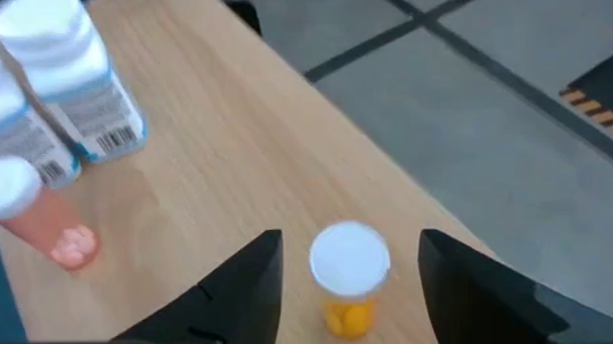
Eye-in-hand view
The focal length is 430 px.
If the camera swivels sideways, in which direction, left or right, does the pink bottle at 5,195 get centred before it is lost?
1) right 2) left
2
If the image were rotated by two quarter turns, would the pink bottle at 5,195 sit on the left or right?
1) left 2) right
2
